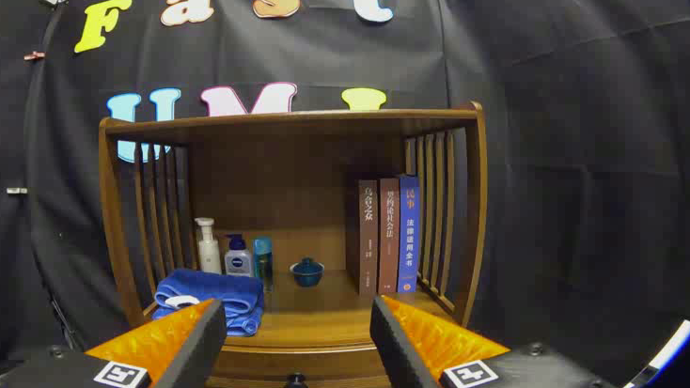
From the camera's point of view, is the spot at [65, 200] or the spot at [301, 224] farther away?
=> The spot at [65, 200].
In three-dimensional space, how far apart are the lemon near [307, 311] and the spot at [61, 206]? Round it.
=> I can't tell, because I don't see any lemon.
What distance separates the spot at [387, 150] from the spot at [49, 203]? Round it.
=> 152 cm.
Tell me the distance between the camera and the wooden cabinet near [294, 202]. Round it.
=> 84 cm.
